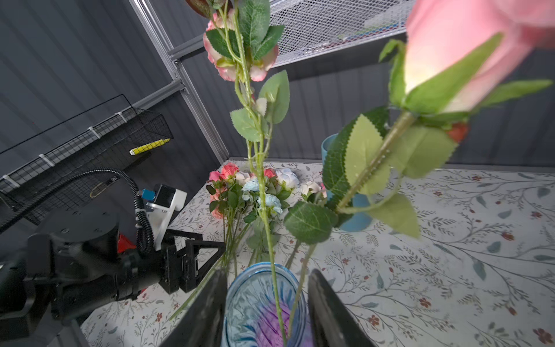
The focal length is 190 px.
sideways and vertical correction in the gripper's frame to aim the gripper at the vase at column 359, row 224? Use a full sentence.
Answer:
The alignment correction needed for the vase at column 359, row 224 in gripper coordinates is 21.8 cm to the right and 22.3 cm down.
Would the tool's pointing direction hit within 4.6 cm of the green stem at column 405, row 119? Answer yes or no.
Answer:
No
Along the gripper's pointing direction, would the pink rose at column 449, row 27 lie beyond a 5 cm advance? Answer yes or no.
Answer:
No
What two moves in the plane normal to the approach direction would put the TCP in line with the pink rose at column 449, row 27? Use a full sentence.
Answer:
To line the gripper up with the pink rose at column 449, row 27, it should move 7.4 cm to the right and 10.0 cm up.
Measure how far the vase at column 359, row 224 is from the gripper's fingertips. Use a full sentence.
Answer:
The vase at column 359, row 224 lies roughly 42.2 cm from the fingertips.
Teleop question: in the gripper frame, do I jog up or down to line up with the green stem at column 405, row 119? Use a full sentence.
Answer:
To aim directly at the green stem at column 405, row 119, the end effector must shift, in its own frame, up.
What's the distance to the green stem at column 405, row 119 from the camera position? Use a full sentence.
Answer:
From the lens, the green stem at column 405, row 119 is about 10.4 cm away.
